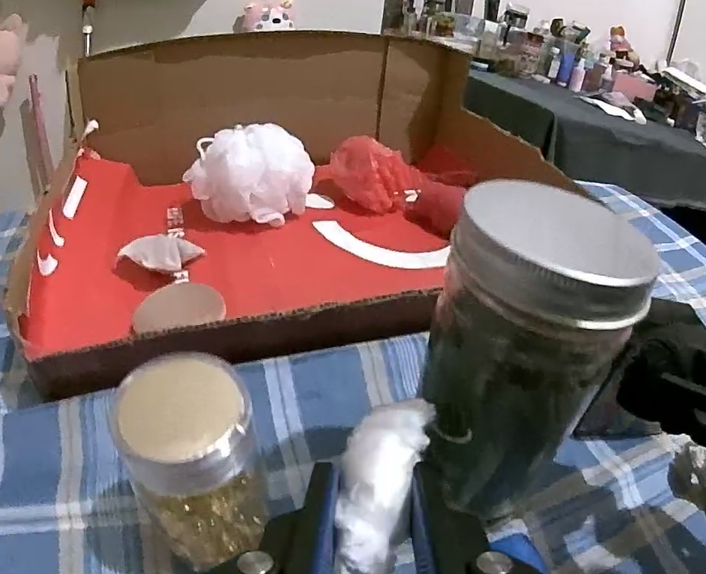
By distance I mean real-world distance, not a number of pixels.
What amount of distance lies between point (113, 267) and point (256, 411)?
0.488 feet

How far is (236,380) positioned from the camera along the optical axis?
0.398ft

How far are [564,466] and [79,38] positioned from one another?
53.52 inches

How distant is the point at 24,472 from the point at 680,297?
48.4 centimetres

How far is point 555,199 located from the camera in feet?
0.413

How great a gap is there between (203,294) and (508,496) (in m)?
0.196

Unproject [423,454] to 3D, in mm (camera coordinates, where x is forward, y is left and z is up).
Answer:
(116, -19, -45)

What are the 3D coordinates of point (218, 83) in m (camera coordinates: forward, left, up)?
(0.372, 0.119, 0.185)

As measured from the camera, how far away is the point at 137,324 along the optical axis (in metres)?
0.232

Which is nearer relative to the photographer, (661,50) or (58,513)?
(58,513)

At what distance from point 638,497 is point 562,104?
0.966 meters

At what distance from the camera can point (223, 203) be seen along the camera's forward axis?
0.322 metres

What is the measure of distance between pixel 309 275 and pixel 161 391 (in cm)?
18.4

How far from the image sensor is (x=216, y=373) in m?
0.122

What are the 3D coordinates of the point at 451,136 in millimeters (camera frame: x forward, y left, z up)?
(449, -98, 157)

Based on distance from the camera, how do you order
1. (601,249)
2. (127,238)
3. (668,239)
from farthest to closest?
1. (668,239)
2. (127,238)
3. (601,249)

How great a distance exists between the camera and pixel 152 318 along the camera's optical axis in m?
0.237

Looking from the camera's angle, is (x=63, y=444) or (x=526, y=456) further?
(x=63, y=444)

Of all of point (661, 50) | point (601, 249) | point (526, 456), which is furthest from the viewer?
point (661, 50)

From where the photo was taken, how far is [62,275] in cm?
23.8

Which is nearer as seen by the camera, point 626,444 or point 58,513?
point 58,513

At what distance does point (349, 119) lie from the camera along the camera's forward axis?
1.430 feet

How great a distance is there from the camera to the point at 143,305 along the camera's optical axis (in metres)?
0.246
